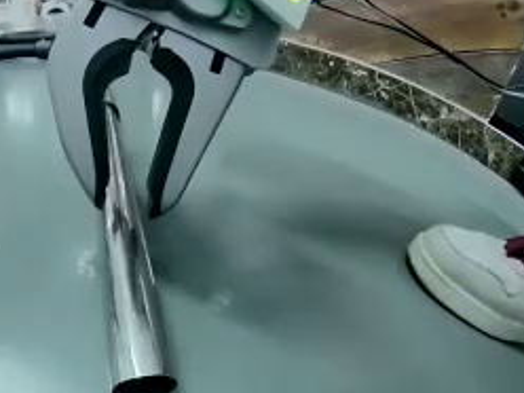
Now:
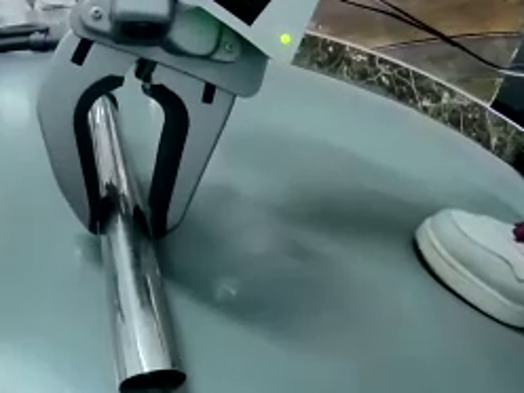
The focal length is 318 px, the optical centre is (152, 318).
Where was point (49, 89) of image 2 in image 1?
moved
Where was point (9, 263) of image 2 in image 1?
[10, 267]
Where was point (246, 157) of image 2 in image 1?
[247, 166]
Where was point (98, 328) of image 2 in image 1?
[93, 335]
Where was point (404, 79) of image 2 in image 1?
[403, 94]
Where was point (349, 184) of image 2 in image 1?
[347, 197]
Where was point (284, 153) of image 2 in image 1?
[283, 165]
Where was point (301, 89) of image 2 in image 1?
[301, 103]
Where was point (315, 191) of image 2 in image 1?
[313, 203]
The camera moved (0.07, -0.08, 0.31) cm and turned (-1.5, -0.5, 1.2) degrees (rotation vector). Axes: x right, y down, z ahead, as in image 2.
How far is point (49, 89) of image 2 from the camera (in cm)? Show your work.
In image 1: it moved, so can't triangulate
Estimated depth ~ 14.3 cm
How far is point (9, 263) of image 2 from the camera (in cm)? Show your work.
In image 1: (10, 267)
Lens distortion: too large to triangulate
Estimated depth ~ 20.9 cm
